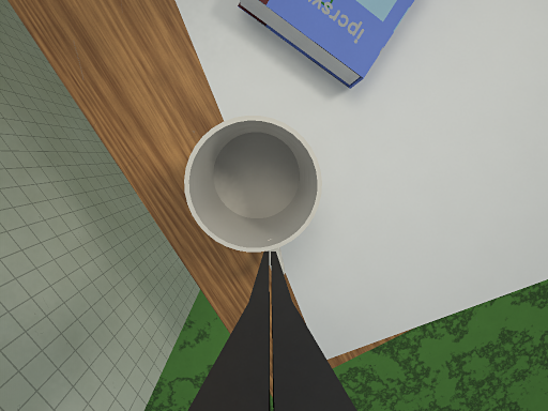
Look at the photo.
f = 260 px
Please report the distance between the lens and the mug @ 253,184.
[A] 24.5 cm
[B] 14.3 cm
[C] 42.0 cm
[D] 72.0 cm
Answer:
A
Give me the direct distance from the spot at 109,242 to the spot at 179,23.
[A] 11.1 cm
[B] 46.3 cm
[C] 94.9 cm
[D] 22.6 cm
Answer:
B
The spot at 414,228 is less than 60 cm from camera, true?
[A] No
[B] Yes
Answer:
B
Distance of the spot at 491,103 from the lens?
[A] 24.4 cm
[B] 15.3 cm
Answer:
A
The spot at 419,180 is how far from the mug @ 253,184?
[A] 9.2 cm
[B] 29.8 cm
[C] 16.5 cm
Answer:
C
How far is the spot at 361,305 from the spot at 337,193?
[A] 12.8 cm
[B] 8.2 cm
Answer:
A
